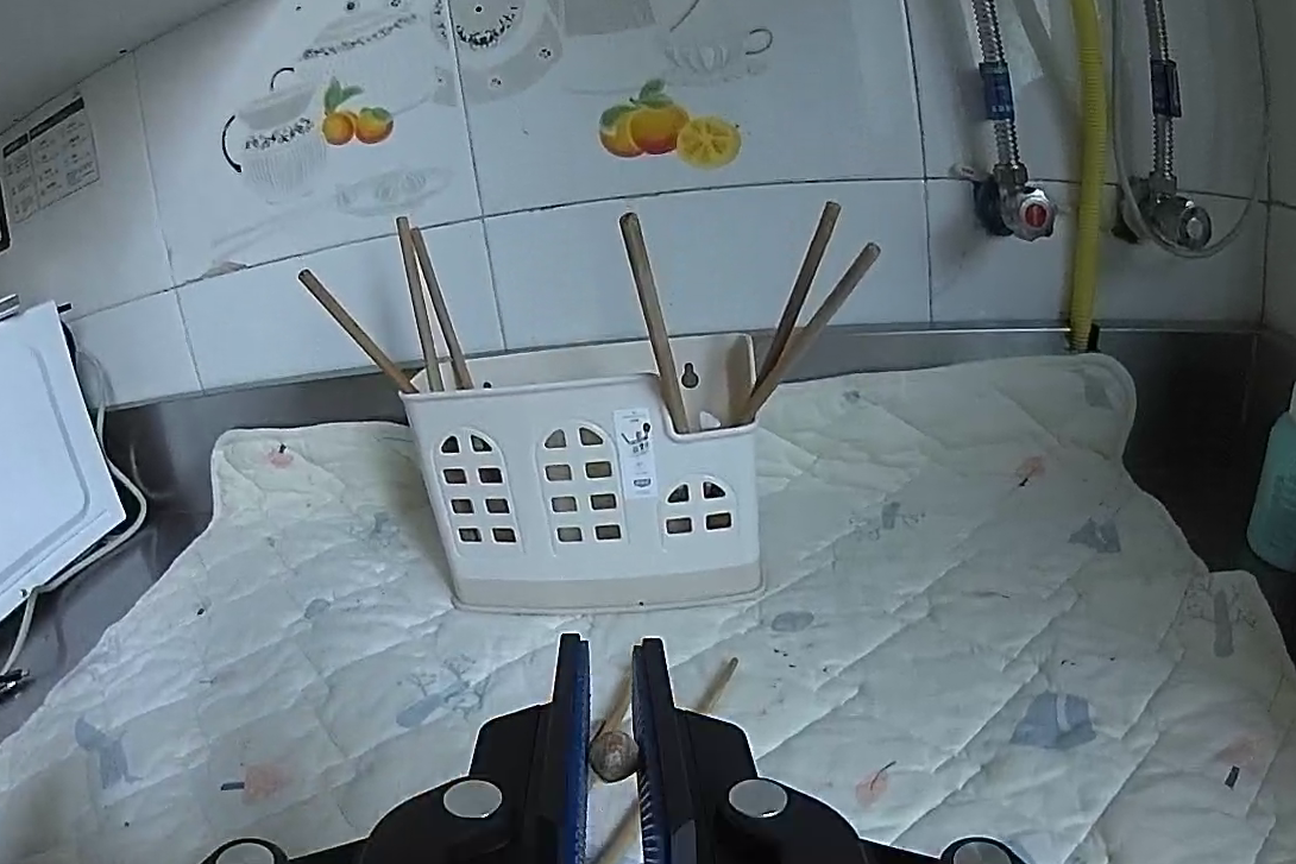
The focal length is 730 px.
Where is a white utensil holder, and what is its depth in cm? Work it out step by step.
Position in the image: (566, 490)
Opposite edges: (427, 492), (754, 466)
Apparent size = sqrt((754 - 427)^2 + (492 - 466)^2) = 328 px
Real size ≈ 18.8 cm
Distance = focal length * real size / apparent size = 730 * 18.8 / 328 = 41.8 cm
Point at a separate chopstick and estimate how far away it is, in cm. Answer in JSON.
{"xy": [639, 265], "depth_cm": 30.1}
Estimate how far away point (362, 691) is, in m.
0.386
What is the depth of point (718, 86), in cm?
46.2
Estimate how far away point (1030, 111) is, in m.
0.416
